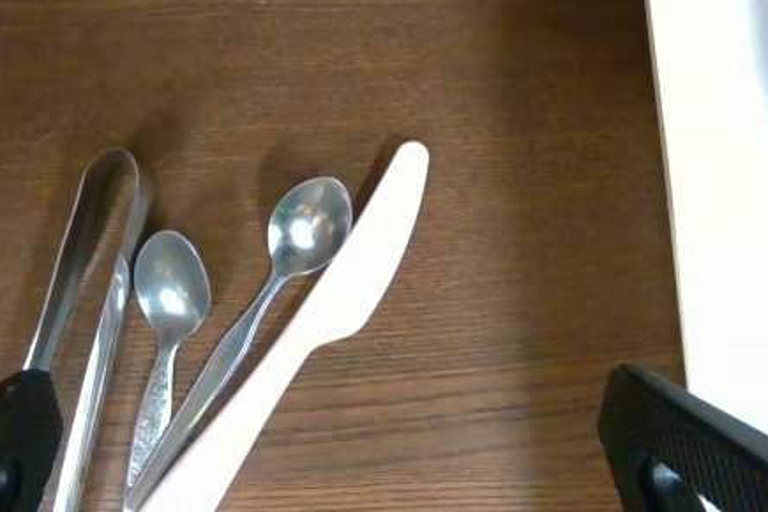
Which way does the spoon at 173,285 need to move, left or right, to be horizontally centred in the photo? Right
For the spoon at 173,285 to end up at the white knife at 345,297, does it shift right or left? Right
Does the gripper overshoot the spoon at 173,285 with its fingertips when it advances 20cm in its pointing direction? Return a boolean. True
